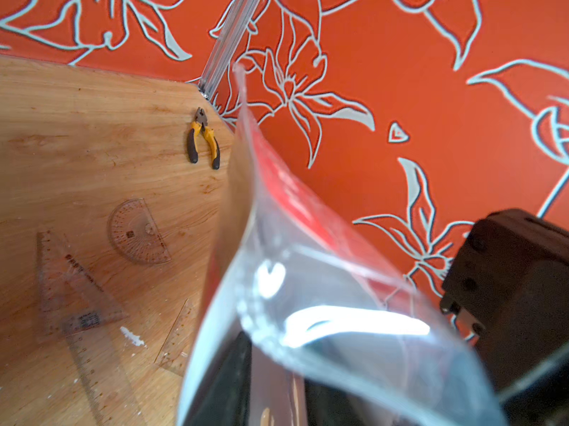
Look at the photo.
Which thirds line would the set square have to cross the centre of the frame to reach: left or right?
right
Is the pixel column number of the protractor lower than that of the image's centre column?
yes
To keep a napkin apart from the protractor, which side of the photo, right or left, should it be placed on?
right
If you faced the camera, which of your ears, right or left, would be nearer to the set square?
right
